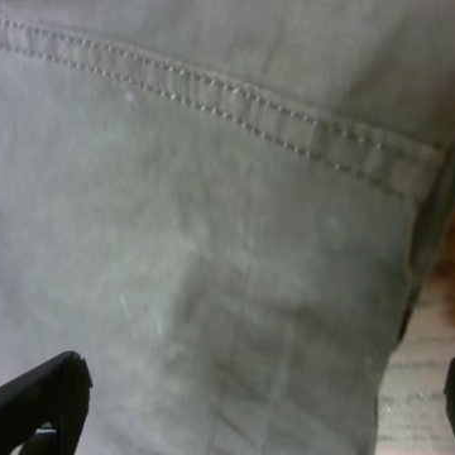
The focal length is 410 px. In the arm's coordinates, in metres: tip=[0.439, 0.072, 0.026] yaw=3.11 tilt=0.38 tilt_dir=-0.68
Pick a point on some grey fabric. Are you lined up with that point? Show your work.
Grey fabric: pixel (148, 209)
Spot straight below the gripper: (298, 320)
Gap right in the image ≈ -0.053 m
Gap up in the image ≈ 0.031 m
Image right, in the arm's axes = (cos(yaw), sin(yaw)) = (cos(3.11), sin(3.11)) = (-1.000, 0.032)
Image up, in the arm's axes = (-sin(yaw), cos(yaw)) = (-0.032, -1.000)
Move = gap right * image right + gap up * image up = -0.053 * (-1.000, 0.032) + 0.031 * (-0.032, -1.000) = (0.052, -0.033) m
Target = tip + move = (0.439, 0.072) + (0.052, -0.033) = (0.491, 0.039) m
Length of the move = sqrt(0.052^2 + (-0.033)^2) = 0.062 m
Lined up (within 0.02 m)? 0.062 >= 0.02, so no
